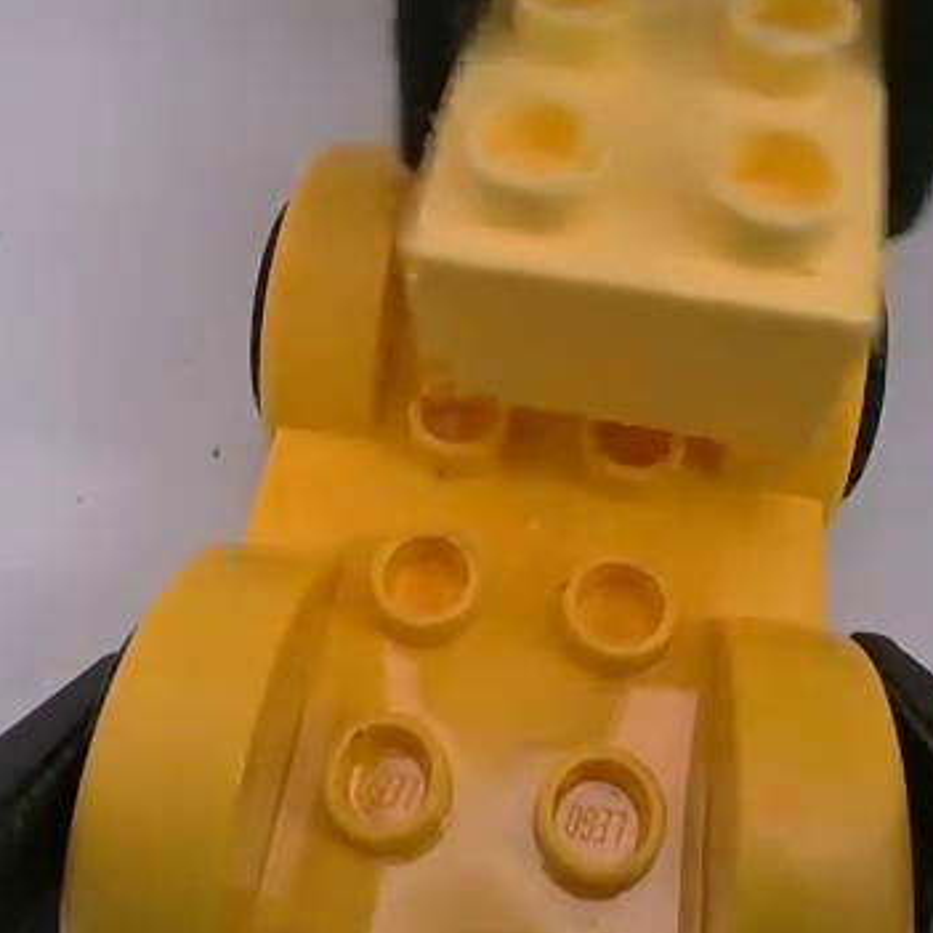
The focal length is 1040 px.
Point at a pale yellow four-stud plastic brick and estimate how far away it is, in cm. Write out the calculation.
Position in the image: (647, 304)
Edge pixels: (429, 156), (883, 227)
Size in the image = sqrt((883 - 429)^2 + (227 - 156)^2) = 460 px
True size ≈ 3.3 cm
Distance = focal length * true size / size in the image = 1040 * 3.3 / 460 = 7.5 cm
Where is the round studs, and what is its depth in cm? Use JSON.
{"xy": [455, 418], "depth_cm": 9.7}
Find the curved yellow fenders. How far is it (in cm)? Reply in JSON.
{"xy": [320, 304], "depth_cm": 9.5}
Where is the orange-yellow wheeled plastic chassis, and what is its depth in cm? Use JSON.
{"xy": [527, 517], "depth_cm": 9.2}
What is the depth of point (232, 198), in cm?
14.6
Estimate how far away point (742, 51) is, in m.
0.08
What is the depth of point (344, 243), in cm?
9.6
